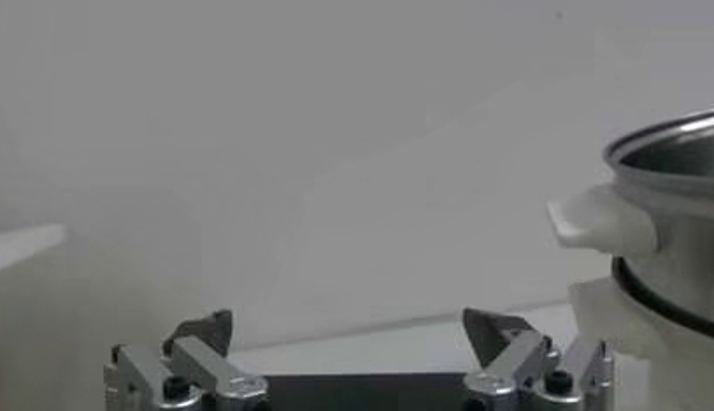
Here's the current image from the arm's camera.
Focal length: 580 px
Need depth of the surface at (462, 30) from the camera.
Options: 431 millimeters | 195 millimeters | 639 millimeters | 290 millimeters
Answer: 639 millimeters
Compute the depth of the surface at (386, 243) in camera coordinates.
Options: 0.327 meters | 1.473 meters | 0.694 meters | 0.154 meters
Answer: 0.694 meters
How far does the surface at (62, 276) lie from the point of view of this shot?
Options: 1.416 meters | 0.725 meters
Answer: 0.725 meters
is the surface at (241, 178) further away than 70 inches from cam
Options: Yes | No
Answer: No
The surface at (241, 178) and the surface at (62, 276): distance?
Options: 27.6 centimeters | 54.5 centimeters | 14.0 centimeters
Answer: 27.6 centimeters
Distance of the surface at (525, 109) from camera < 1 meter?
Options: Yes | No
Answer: Yes
